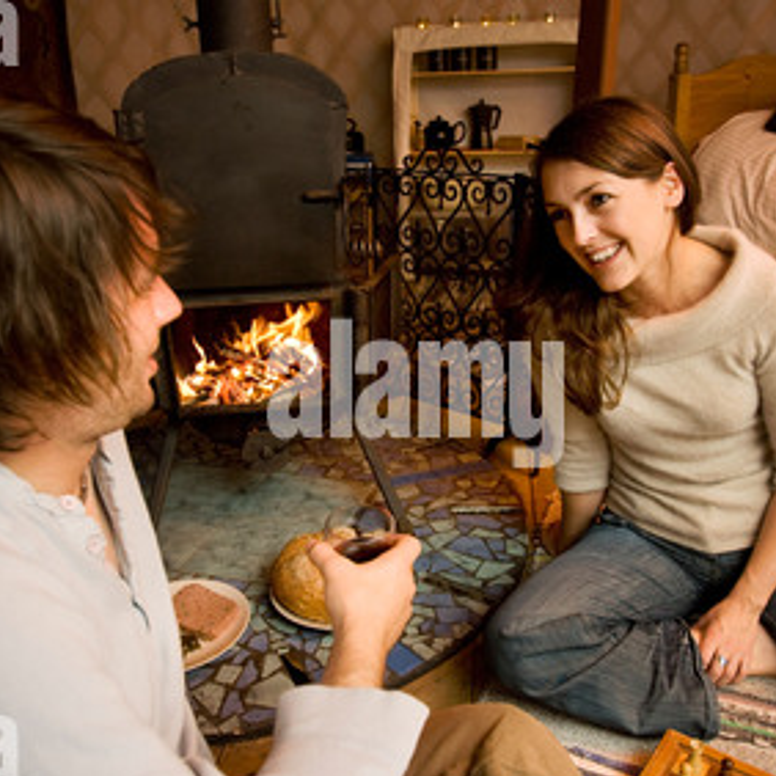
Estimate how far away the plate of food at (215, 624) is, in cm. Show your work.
Endpoints: (191, 578), (191, 670)
Actual size ≈ 17.2 cm
Size in the image = 670 - 578 = 92 px
Focal length ≈ 820 px
Depth = focal length × actual size / size in the image = 820 × 17.2 / 92 = 153.3 cm
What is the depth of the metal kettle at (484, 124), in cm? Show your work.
Endpoints: (482, 99), (482, 149)
Actual size ≈ 23.1 cm
Size in the image = 149 - 99 = 50 px
Depth = focal length × actual size / size in the image = 820 × 23.1 / 50 = 378.8 cm
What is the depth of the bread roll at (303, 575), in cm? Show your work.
Endpoints: (302, 534), (309, 628)
Actual size ≈ 17.8 cm
Size in the image = √((309 - 302)² + (628 - 534)²) = 94 px
Depth = focal length × actual size / size in the image = 820 × 17.8 / 94 = 155.3 cm
